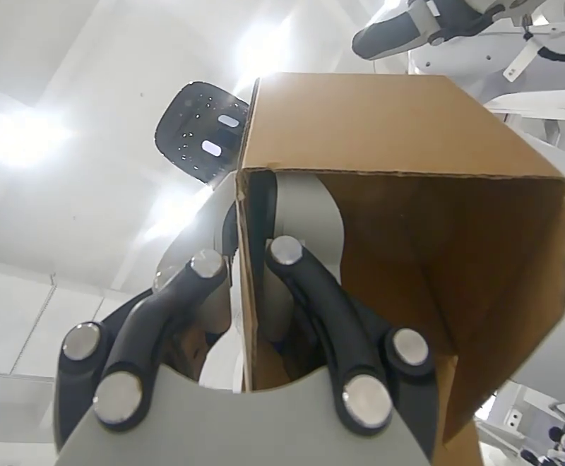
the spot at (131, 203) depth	421.0 cm
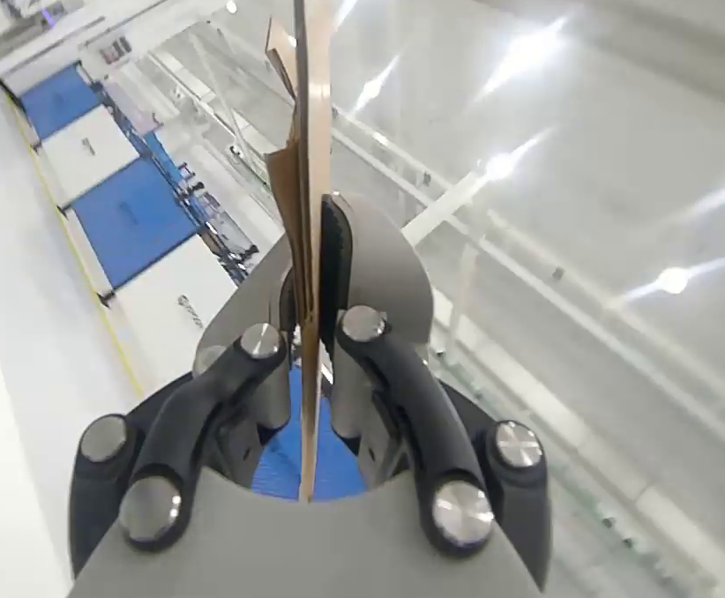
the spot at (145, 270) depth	395.1 cm
